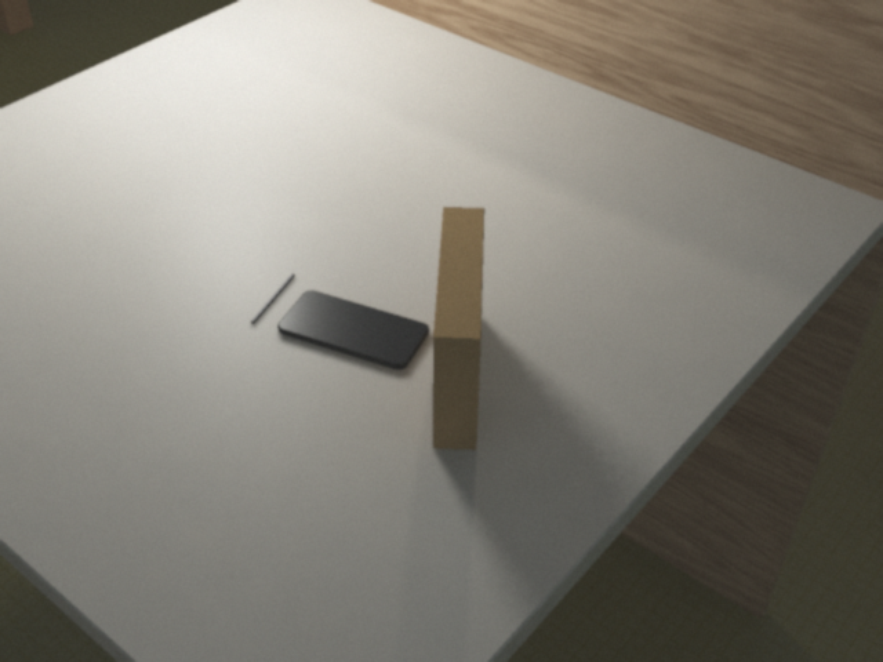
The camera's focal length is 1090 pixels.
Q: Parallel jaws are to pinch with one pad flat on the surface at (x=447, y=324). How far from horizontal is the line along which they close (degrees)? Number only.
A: 90
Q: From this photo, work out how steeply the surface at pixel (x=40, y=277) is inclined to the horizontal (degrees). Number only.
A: 0
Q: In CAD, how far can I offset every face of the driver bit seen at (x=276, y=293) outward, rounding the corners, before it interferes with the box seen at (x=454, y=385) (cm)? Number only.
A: 16.8
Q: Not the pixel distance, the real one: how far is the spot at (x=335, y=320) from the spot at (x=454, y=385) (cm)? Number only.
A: 21.6
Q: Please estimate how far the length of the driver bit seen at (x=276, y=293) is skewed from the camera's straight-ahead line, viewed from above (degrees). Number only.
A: 23
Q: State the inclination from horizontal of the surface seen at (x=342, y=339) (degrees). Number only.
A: 2
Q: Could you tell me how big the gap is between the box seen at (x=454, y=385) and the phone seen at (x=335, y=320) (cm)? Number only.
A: 1.1
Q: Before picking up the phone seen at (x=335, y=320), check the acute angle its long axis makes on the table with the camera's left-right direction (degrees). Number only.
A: 24
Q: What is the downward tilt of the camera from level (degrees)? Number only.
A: 42
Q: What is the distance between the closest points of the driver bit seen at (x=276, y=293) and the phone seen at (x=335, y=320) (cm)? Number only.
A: 2.5
